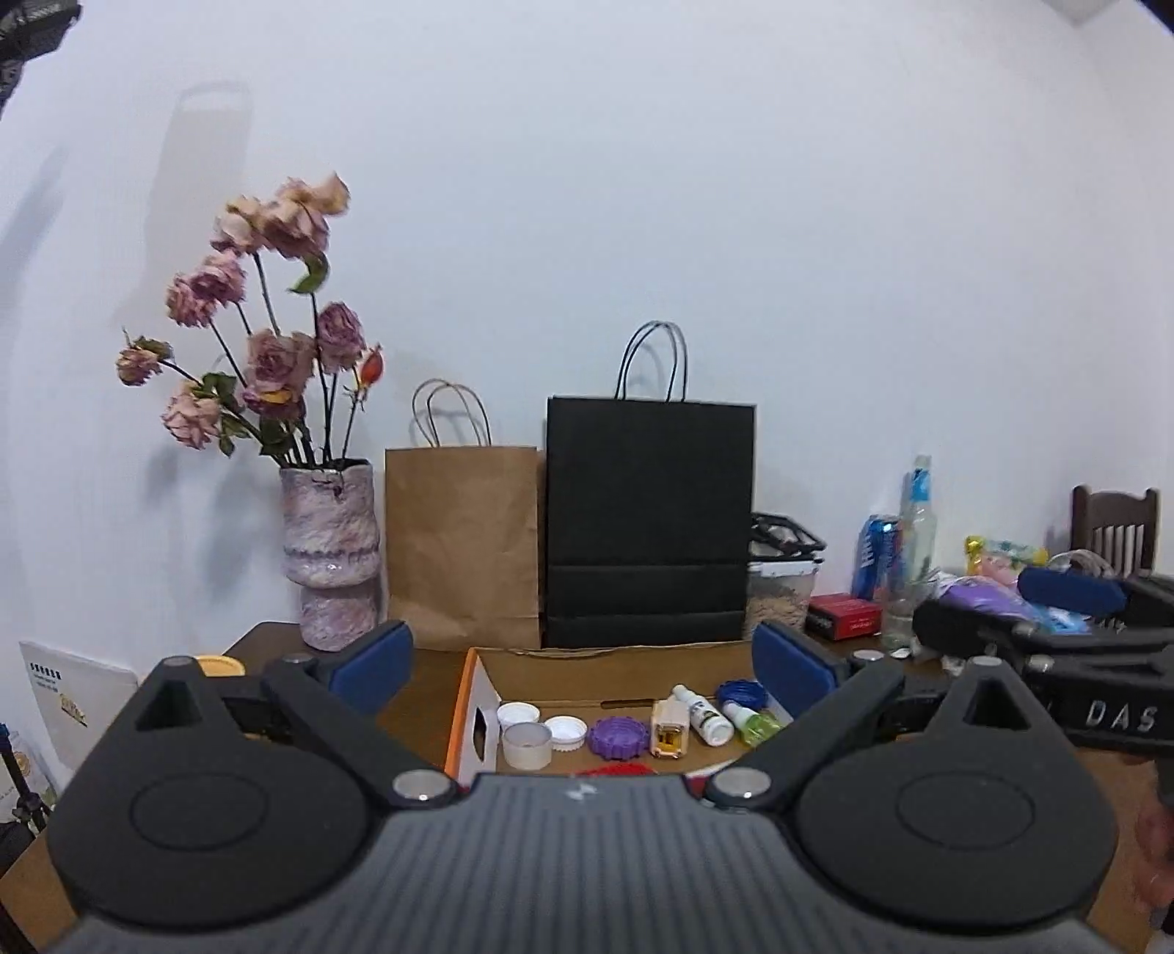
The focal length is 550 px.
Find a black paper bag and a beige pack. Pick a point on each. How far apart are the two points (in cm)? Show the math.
Black paper bag: at (649, 521), depth ≈ 65.0 cm
Beige pack: at (668, 730), depth ≈ 45.1 cm
Difference across the image ≈ 17.7 cm
Depth difference = 65.0 − 45.1 = 19.9 cm
Total distance = √(difference across the image² + depth difference²) = √(17.7² + 19.9²) = 26.6 cm
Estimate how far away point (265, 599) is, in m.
0.73
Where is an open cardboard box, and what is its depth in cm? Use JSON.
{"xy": [469, 704], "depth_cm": 42.9}
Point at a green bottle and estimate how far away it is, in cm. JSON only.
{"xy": [752, 723], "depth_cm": 47.4}
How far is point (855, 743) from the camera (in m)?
0.07
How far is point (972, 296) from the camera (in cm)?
76.0
